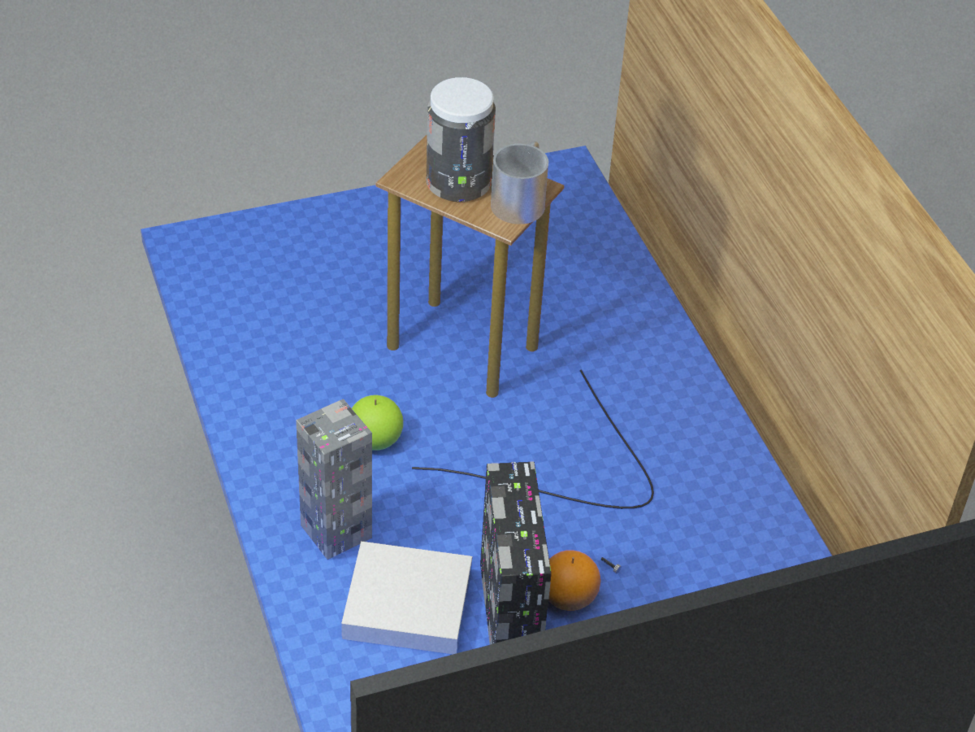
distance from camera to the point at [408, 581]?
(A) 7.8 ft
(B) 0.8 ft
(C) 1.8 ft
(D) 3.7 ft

(A) 7.8 ft

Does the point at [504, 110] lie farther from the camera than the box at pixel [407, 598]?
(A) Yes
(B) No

(A) Yes

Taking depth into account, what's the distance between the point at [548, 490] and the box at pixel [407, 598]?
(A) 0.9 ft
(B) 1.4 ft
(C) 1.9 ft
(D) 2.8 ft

(A) 0.9 ft

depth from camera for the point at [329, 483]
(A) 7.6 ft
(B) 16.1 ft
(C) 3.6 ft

(A) 7.6 ft

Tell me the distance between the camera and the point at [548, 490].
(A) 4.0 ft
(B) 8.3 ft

(B) 8.3 ft

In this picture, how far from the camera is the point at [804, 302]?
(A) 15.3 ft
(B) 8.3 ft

(B) 8.3 ft

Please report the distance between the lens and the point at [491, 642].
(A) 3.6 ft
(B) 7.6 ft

(B) 7.6 ft

